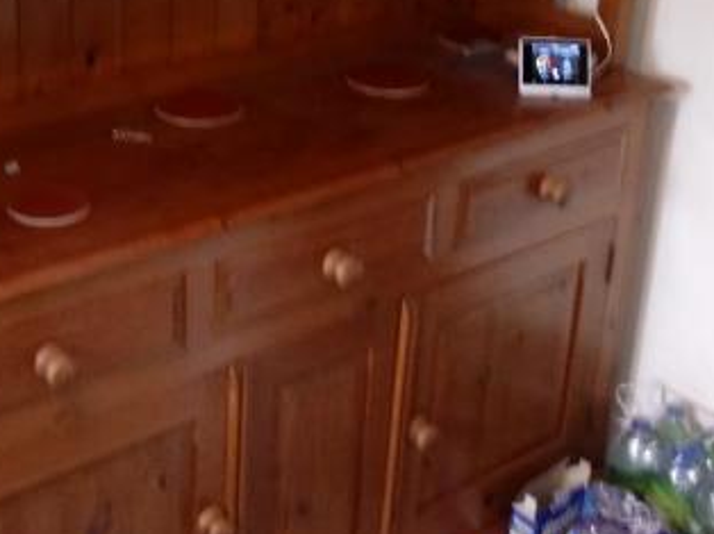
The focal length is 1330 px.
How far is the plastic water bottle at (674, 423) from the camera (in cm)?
232.6
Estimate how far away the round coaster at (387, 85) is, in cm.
213.1
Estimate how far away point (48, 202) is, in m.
1.67
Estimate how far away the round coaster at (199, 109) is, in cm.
199.6
